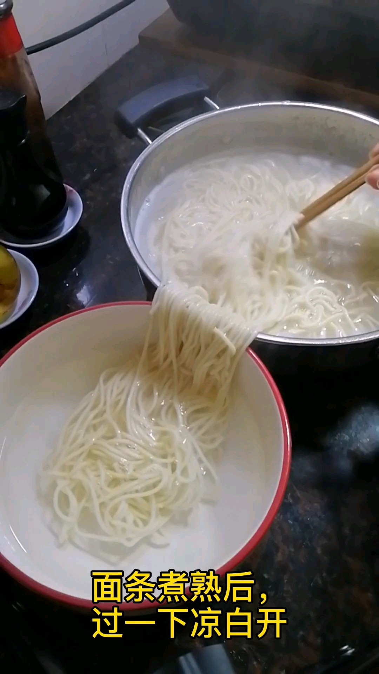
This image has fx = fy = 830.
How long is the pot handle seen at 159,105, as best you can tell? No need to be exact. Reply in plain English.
Tip to tip, the pot handle seen at 159,105 measures about 4 inches.
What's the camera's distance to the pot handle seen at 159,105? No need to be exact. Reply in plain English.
Seen from the camera, the pot handle seen at 159,105 lies at a depth of 31 inches.
